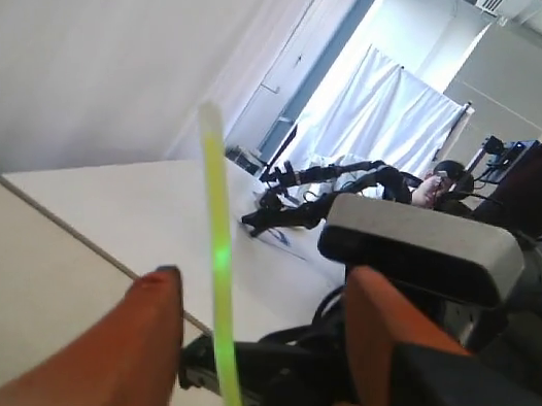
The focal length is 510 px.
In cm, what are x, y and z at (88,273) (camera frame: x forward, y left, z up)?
(84.8, 30.2, -11.6)

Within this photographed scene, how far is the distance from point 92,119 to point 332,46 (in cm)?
452.6

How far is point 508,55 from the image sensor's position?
527.2 centimetres

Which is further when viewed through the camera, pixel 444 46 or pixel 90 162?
pixel 444 46

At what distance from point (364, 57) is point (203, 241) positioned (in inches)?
109.79

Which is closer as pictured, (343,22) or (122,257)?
(122,257)

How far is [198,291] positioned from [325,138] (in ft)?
9.256

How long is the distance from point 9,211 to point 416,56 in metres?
5.489

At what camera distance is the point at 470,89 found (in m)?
5.352

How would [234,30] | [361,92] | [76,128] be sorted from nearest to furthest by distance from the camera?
[76,128]
[234,30]
[361,92]

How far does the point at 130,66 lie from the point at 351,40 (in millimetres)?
4767

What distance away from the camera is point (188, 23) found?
4.828ft

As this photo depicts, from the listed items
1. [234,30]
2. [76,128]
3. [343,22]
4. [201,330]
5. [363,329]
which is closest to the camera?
[363,329]

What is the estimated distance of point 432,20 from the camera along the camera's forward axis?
564.3 cm

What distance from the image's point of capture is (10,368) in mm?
586

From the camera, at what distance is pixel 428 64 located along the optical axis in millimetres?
5644

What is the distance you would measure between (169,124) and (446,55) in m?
4.672

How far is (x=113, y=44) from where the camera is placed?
3.933 ft

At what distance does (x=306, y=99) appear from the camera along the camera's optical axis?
5317mm

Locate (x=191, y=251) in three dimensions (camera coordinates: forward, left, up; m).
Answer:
(1.179, 0.184, -0.112)

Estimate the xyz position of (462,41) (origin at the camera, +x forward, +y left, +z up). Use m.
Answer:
(5.557, -2.108, 1.781)

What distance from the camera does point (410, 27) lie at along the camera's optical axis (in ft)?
18.713
